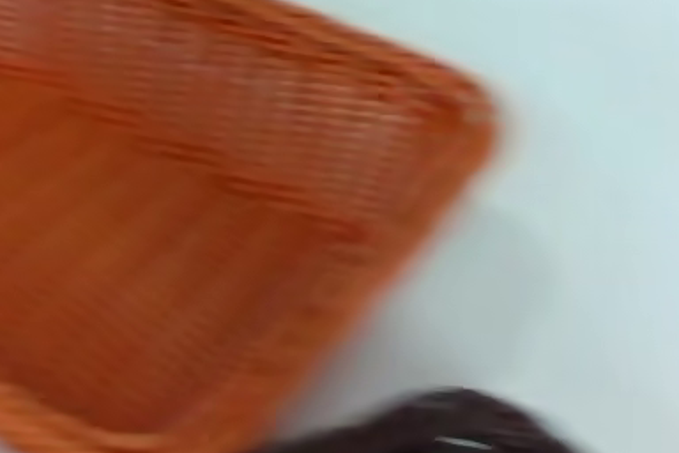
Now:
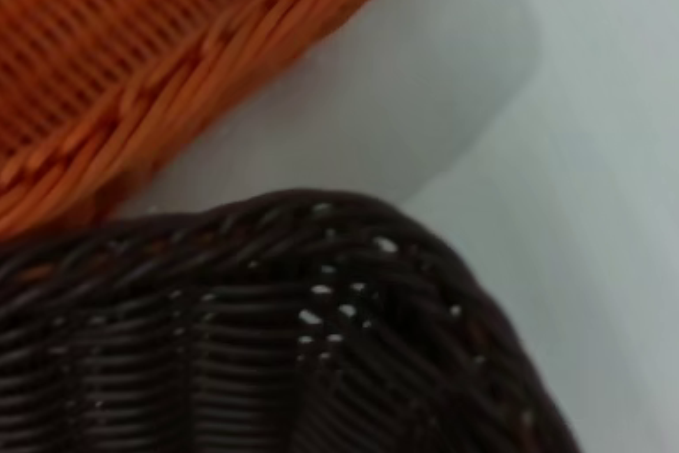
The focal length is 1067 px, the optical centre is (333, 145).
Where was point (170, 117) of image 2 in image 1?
[310, 356]
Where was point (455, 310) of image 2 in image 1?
out of view
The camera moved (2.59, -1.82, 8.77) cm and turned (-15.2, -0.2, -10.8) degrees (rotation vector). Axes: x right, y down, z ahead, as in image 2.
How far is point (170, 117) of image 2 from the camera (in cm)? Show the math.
Same point in image 1: (310, 356)
Lens distortion: small
Corrected for the turn = (310, 356) rotated by (15.2, 0.2, 10.8) degrees = (302, 64)
Disparity in x = 302 - 170 = 132 px
Pixels from centre = 302 - 333 = -31 px
Depth = (focal length · move right - pixels from centre · move ahead) / disparity = (1067 · 2.59 - (-31) · 8.77) / 132 = (2763.53 - (-271.87)) / 132 = 3035.4 / 132 = 23.0 cm
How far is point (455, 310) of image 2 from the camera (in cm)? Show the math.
Same point in image 1: out of view, so can't triangulate
Depth ≈ 22.2 cm
